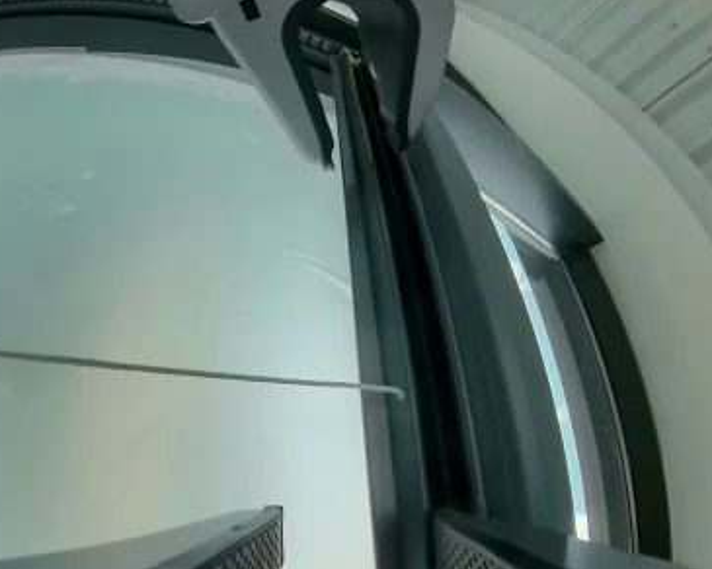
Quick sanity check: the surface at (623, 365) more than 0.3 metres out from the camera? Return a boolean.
True
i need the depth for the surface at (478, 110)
About 0.449 metres.
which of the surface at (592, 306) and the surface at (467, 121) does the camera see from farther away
The surface at (592, 306) is more distant.
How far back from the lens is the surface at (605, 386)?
0.527 metres, roughly.
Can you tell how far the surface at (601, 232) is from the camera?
Approximately 0.693 metres.
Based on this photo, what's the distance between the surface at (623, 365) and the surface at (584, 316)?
Estimated: 0.150 metres.
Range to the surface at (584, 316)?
Estimated at 0.628 metres.
